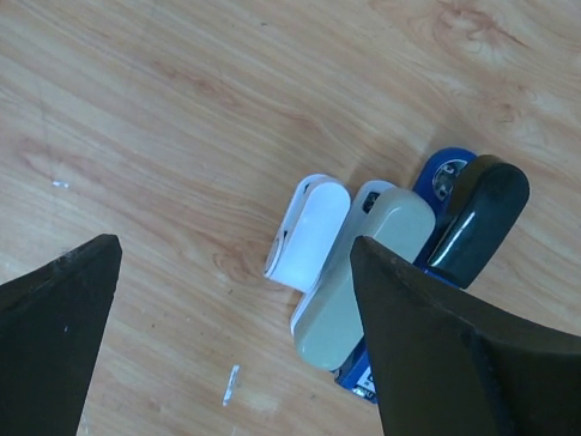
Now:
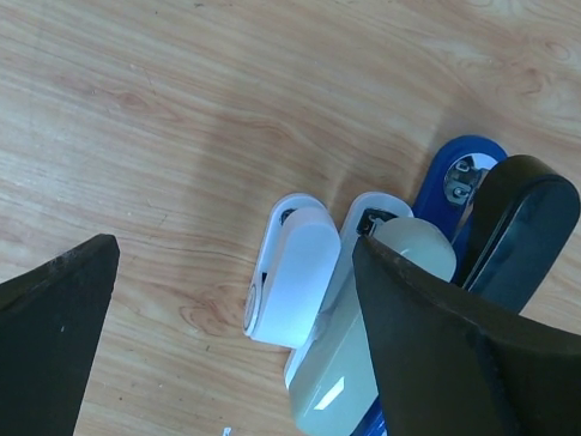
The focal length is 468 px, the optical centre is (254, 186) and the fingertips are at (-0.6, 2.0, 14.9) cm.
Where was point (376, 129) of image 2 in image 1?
[385, 133]
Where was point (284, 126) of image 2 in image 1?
[314, 120]
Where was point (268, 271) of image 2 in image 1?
[289, 230]
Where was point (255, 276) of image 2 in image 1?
[279, 232]
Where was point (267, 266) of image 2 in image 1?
[288, 226]
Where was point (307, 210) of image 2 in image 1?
[325, 186]
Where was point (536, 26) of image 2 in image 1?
[511, 73]
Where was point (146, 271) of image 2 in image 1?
[192, 219]
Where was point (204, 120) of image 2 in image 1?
[255, 108]
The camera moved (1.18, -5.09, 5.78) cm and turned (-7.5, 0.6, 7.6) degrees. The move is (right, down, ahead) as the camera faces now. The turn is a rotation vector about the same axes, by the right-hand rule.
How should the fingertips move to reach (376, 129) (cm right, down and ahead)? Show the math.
Same point in image 1: (385, 133)
Lens distortion: small
Corrected for the turn = (385, 133) rotated by (7.5, -0.6, -7.6) degrees = (371, 53)
Disparity in y = 53 − 129 = -76 px
Pixels from centre = 53 − 186 = -133 px
Depth = (focal length × move down − pixels from centre × move ahead) ÷ disparity = (468 × (-5.09) − (-133) × 5.78) ÷ (-76) = (-2382.12 − (-768.74)) ÷ (-76) = -1613.38 ÷ (-76) = 21.2 cm
Right of the camera = (x − centre x) × depth ÷ focal length = (376 − 254) × 21.2 ÷ 468 = 5.5 cm
Down from the camera = (y − centre y) × depth ÷ focal length = (129 − 186) × 21.2 ÷ 468 = -2.6 cm
From the fingertips = (right, down, depth) − fingertips = (5.5, -2.6, 21.2) − (-0.6, 2.0, 14.9) = (6.1, -4.6, 6.3) cm
Between the fingers? no
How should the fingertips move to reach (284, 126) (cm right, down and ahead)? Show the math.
Same point in image 1: (314, 120)
Lens distortion: small
Corrected for the turn = (314, 120) rotated by (7.5, -0.6, -7.6) degrees = (297, 49)
Disparity in y = 49 − 126 = -77 px
Pixels from centre = 49 − 186 = -137 px
Depth = (focal length × move down − pixels from centre × move ahead) ÷ disparity = (468 × (-5.09) − (-137) × 5.78) ÷ (-77) = (-2382.12 − (-791.86)) ÷ (-77) = -1590.26 ÷ (-77) = 20.7 cm
Right of the camera = (x − centre x) × depth ÷ focal length = (284 − 254) × 20.7 ÷ 468 = 1.3 cm
Down from the camera = (y − centre y) × depth ÷ focal length = (126 − 186) × 20.7 ÷ 468 = -2.7 cm
From the fingertips = (right, down, depth) − fingertips = (1.3, -2.7, 20.7) − (-0.6, 2.0, 14.9) = (1.9, -4.7, 5.8) cm
Between the fingers? no
